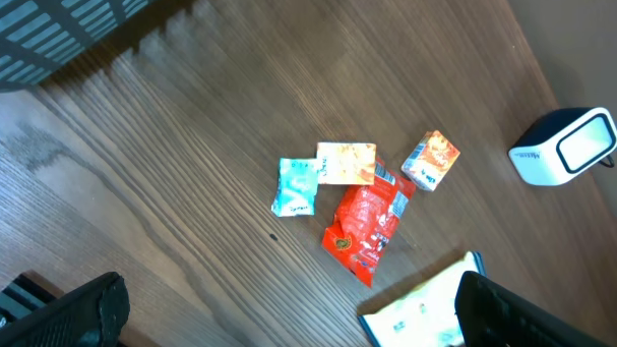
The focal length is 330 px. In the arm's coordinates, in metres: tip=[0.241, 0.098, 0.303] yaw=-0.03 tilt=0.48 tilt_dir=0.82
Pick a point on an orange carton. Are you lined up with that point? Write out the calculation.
Orange carton: pixel (428, 163)
Spot straight below the gripper: (205, 174)
Offset right in the image ~ 0.303 m
Offset up in the image ~ 0.010 m
Image right, in the arm's axes = (cos(yaw), sin(yaw)) = (cos(-0.03), sin(-0.03)) = (1.000, -0.030)
Image up, in the arm's axes = (-sin(yaw), cos(yaw)) = (0.030, 1.000)
Move = offset right * image right + offset up * image up = 0.303 * (1.000, -0.030) + 0.010 * (0.030, 1.000) = (0.303, 0.001) m
Target = tip + move = (0.241, 0.098) + (0.303, 0.001) = (0.544, 0.099) m
Distance to move = sqrt(0.303**2 + 0.001**2) = 0.303 m
Lined up (within 0.02 m)? 0.303 >= 0.02, so no
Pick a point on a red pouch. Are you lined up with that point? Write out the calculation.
Red pouch: pixel (360, 232)
Spot straight below the gripper: (205, 174)
Offset right in the image ~ 0.191 m
Offset up in the image ~ -0.078 m
Image right, in the arm's axes = (cos(yaw), sin(yaw)) = (cos(-0.03), sin(-0.03)) = (1.000, -0.030)
Image up, in the arm's axes = (-sin(yaw), cos(yaw)) = (0.030, 1.000)
Move = offset right * image right + offset up * image up = 0.191 * (1.000, -0.030) + (-0.078) * (0.030, 1.000) = (0.189, -0.084) m
Target = tip + move = (0.241, 0.098) + (0.189, -0.084) = (0.430, 0.014) m
Distance to move = sqrt(0.189**2 + (-0.084)**2) = 0.207 m
Lined up (within 0.02 m)? 0.207 >= 0.02, so no
